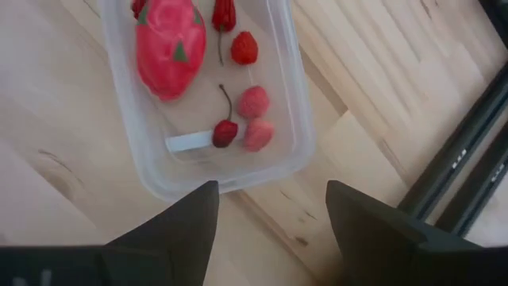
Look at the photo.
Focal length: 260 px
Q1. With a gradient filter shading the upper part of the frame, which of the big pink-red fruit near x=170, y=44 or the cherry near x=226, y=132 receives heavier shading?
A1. the big pink-red fruit

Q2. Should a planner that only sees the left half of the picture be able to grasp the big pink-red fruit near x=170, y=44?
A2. yes

